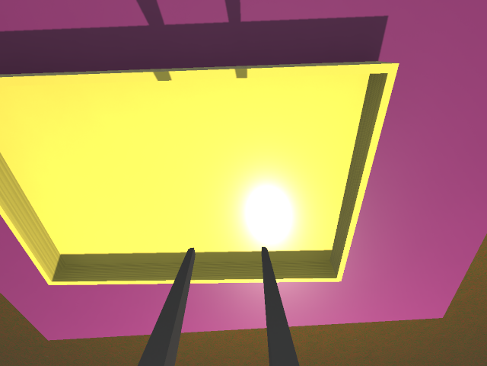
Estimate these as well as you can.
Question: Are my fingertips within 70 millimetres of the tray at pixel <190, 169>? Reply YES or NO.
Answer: NO

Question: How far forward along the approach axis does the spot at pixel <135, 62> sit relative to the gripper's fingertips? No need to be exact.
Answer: 92 millimetres

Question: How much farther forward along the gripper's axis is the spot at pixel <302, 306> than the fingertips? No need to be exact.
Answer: 72 millimetres

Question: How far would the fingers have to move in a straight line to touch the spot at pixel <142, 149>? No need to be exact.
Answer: 112 millimetres

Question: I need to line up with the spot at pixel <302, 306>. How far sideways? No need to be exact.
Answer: 80 millimetres right

